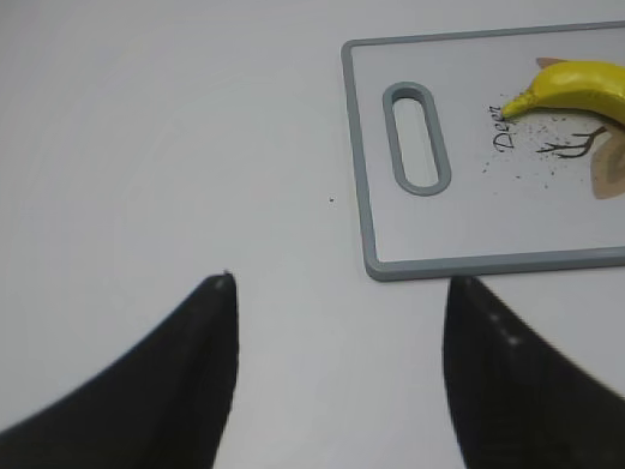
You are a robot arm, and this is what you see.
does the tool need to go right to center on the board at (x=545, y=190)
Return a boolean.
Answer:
True
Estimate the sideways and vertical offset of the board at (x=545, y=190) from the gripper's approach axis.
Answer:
14.3 centimetres right, then 8.6 centimetres down.
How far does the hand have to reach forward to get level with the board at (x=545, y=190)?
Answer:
27.3 centimetres.
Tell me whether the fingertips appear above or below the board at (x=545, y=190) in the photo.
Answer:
Below.
